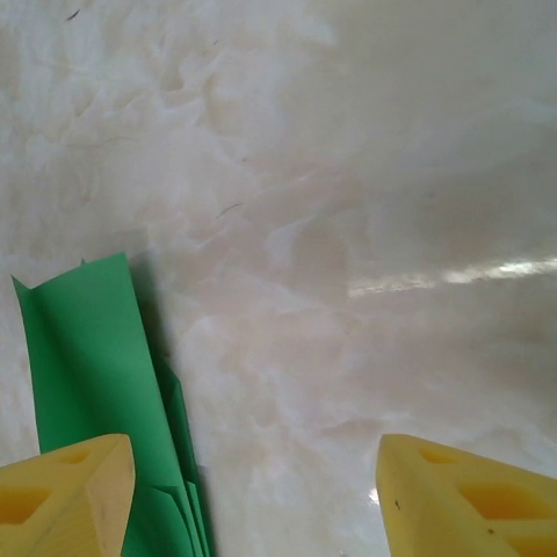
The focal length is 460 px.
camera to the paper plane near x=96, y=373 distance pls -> ~0.202 m
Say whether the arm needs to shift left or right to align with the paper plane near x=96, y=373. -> left
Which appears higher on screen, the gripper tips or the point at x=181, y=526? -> the gripper tips
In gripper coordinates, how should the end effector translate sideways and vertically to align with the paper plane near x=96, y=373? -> left: 0.070 m / down: 0.051 m
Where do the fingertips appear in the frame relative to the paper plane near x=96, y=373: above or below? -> below
